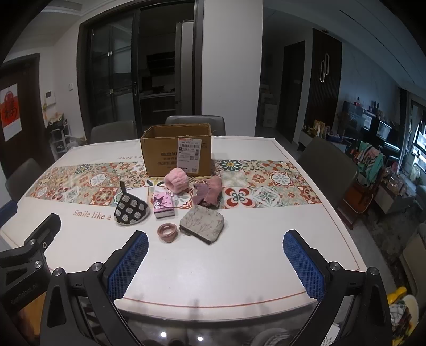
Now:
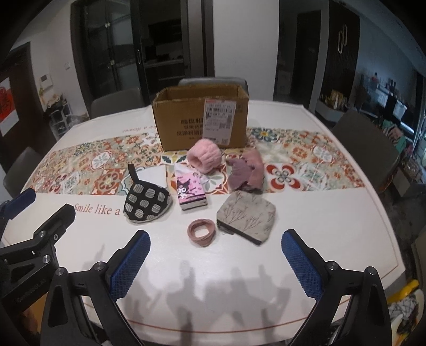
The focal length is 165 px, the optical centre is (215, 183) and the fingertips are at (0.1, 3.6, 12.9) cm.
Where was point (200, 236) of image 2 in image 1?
[165, 234]
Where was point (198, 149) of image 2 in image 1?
[171, 175]
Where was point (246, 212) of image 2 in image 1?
[201, 220]
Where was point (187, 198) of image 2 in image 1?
[159, 209]
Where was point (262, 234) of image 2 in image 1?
[212, 236]
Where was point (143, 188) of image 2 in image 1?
[129, 198]
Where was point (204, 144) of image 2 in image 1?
[176, 171]
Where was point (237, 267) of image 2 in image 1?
[191, 258]
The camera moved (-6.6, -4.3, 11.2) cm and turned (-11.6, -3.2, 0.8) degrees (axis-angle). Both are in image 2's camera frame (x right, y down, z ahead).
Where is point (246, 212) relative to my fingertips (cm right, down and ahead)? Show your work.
Match in image 1: (201, 220)
Lens distortion: small
Corrected for the turn = (201, 220) rotated by (11.6, 3.2, -0.8) degrees = (211, 186)
Disparity in x = 211 − 246 = -35 px
Pixels from centre = 211 − 215 = -4 px
Depth = (focal length × move right − pixels from centre × move ahead) / disparity = (165 × (-6.6) − (-4) × 11.2) / (-35) = (-1089 − (-44.8)) / (-35) = -1044.2 / (-35) = 29.8 cm
Right of the camera ≈ 5.8 cm
Down from the camera ≈ 5.4 cm
Offset = (right, down, depth) − fingertips = (5.8, 5.4, 29.8) − (0.1, 3.6, 12.9) = (5.7, 1.8, 16.9) cm
Between the fingers? no
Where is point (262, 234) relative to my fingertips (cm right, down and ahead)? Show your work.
Match in image 1: (212, 236)
Lens distortion: too large to triangulate
Estimated depth ≈ 26.4 cm
Right of the camera ≈ 8.1 cm
Down from the camera ≈ 8.8 cm
Offset = (right, down, depth) − fingertips = (8.1, 8.8, 26.4) − (0.1, 3.6, 12.9) = (8.0, 5.2, 13.5) cm
Between the fingers? no
